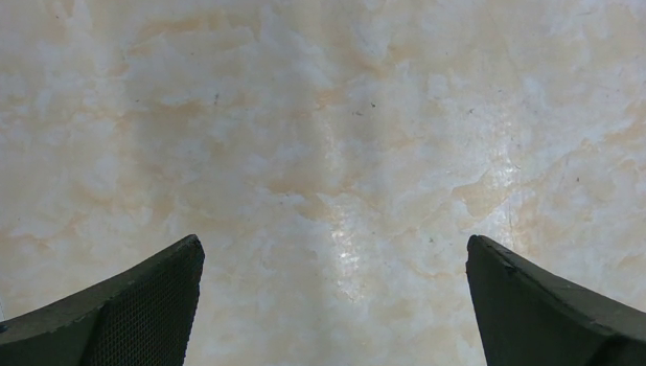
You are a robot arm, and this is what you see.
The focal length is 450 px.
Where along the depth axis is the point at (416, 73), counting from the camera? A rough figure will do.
29 centimetres
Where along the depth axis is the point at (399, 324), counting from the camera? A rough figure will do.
31 centimetres
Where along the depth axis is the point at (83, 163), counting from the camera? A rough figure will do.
29 centimetres
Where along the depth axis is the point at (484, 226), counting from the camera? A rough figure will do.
31 centimetres
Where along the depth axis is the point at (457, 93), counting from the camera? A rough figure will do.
29 centimetres
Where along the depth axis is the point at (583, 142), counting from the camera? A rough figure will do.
30 centimetres
